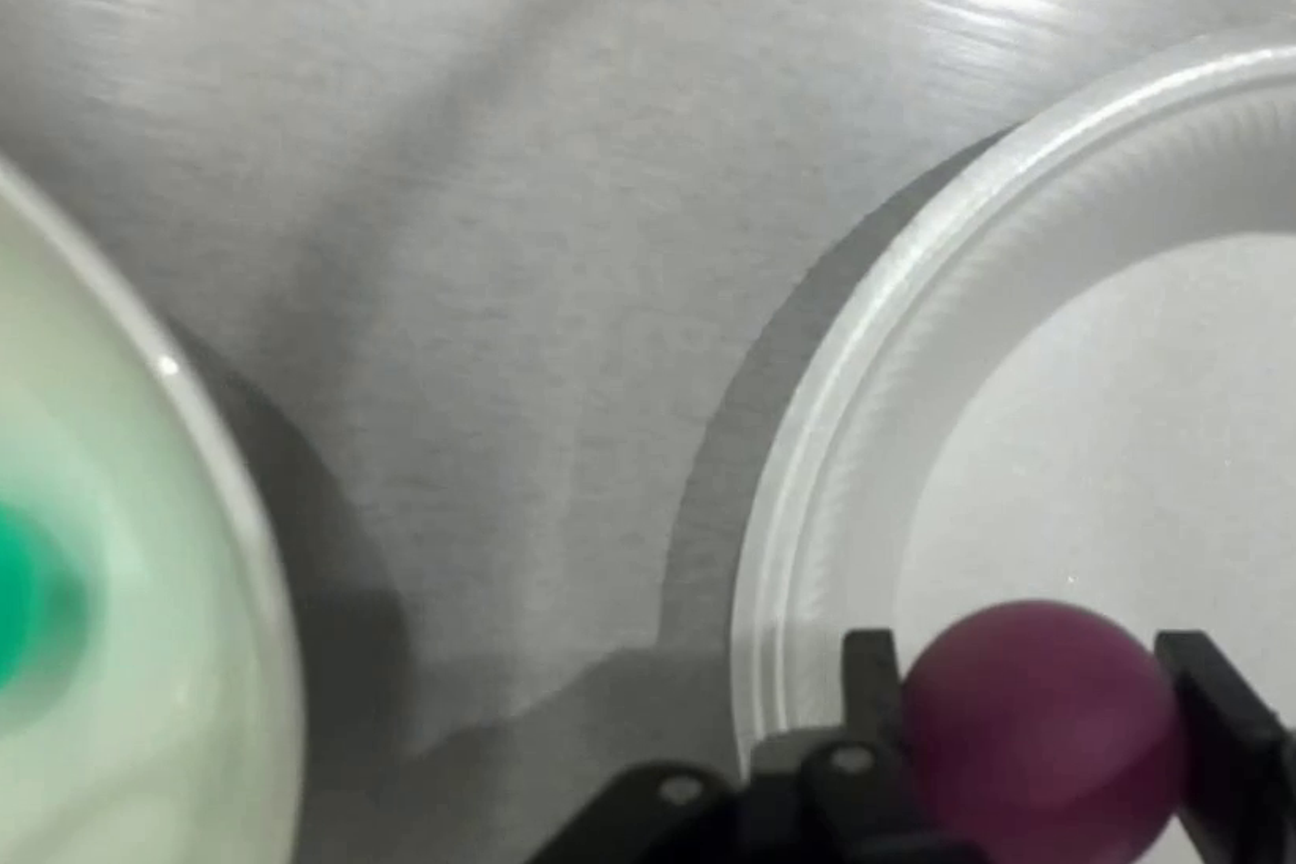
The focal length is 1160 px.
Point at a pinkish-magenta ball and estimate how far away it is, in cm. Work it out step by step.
Position in the image: (1039, 748)
Edge pixels: (931, 642), (1159, 834)
Apparent span = √((1159 − 931)² + (834 − 642)²) = 298 px
Real span ≈ 3.7 cm
Depth = focal length × real span ÷ apparent span = 1160 × 3.7 ÷ 298 = 14.4 cm
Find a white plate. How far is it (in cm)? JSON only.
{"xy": [1260, 394], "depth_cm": 23.9}
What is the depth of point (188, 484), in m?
0.18
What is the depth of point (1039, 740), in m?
0.14
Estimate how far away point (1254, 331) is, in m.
0.23
